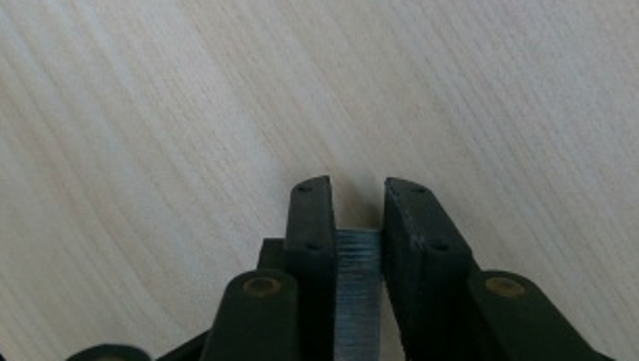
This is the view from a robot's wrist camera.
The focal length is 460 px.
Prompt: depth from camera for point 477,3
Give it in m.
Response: 0.107 metres

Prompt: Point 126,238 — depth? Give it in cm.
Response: 11.9 centimetres

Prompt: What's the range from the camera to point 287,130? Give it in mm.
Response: 113 millimetres

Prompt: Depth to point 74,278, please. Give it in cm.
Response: 12.1 centimetres

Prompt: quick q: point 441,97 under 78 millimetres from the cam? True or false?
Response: False

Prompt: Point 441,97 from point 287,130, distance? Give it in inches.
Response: 1.5 inches

